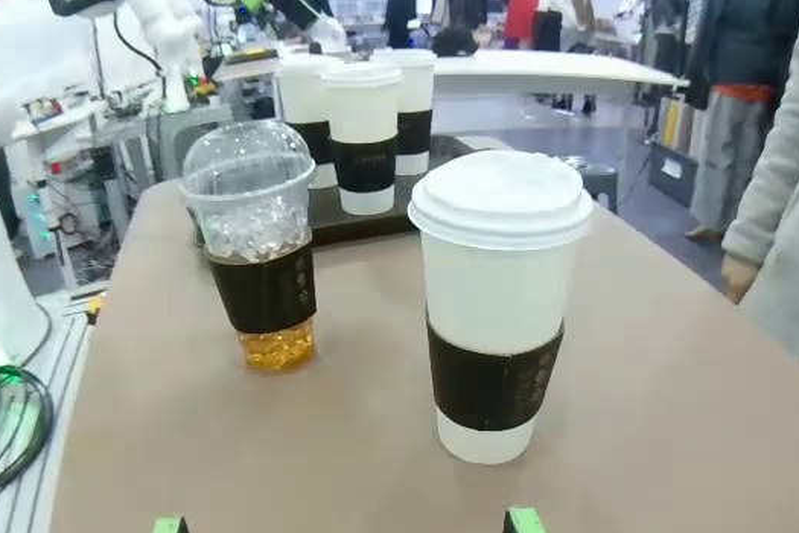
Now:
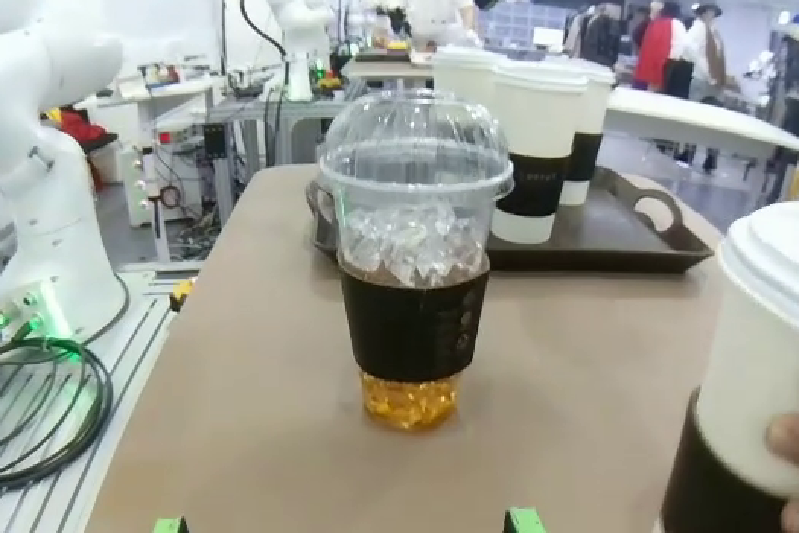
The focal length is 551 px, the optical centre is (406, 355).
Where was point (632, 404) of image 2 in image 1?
hidden
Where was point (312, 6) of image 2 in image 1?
[180, 17]
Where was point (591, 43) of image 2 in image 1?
[458, 8]
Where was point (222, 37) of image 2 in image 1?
[98, 62]
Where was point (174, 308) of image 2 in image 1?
[91, 322]
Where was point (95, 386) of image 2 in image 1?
[37, 399]
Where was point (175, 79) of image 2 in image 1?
[59, 111]
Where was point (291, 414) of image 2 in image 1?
[194, 375]
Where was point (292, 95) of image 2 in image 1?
[170, 107]
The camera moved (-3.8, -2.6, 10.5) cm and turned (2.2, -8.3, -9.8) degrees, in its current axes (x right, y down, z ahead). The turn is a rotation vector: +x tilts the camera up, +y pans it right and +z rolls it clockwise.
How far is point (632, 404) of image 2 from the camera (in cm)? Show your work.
In image 1: hidden, so can't triangulate
Depth by eye ≈ 33.3 cm
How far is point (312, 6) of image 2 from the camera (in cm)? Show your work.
In image 1: (180, 17)
Lens distortion: too large to triangulate
Depth by eye ≈ 199.1 cm
